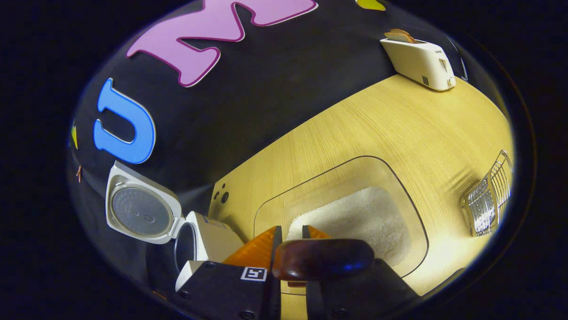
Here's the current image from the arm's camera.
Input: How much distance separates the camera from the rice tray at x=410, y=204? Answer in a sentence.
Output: From the viewpoint of this photo, the rice tray at x=410, y=204 is 16.6 centimeters away.
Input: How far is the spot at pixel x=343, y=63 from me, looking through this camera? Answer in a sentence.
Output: The image puts the spot at pixel x=343, y=63 at a depth of 28.6 centimeters.
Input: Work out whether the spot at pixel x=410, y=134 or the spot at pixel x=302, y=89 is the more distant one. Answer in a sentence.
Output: Depth comparison of the spot at pixel x=410, y=134 and the spot at pixel x=302, y=89: the farther is the spot at pixel x=302, y=89.
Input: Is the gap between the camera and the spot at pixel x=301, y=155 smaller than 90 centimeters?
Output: Yes.
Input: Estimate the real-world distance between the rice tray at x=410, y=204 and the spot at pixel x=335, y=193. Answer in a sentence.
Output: The distance from the rice tray at x=410, y=204 to the spot at pixel x=335, y=193 is 14.7 centimeters.
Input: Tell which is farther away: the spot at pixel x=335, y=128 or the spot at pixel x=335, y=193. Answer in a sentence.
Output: In this photo, of the spot at pixel x=335, y=128 and the spot at pixel x=335, y=193, the more distant one is the spot at pixel x=335, y=128.
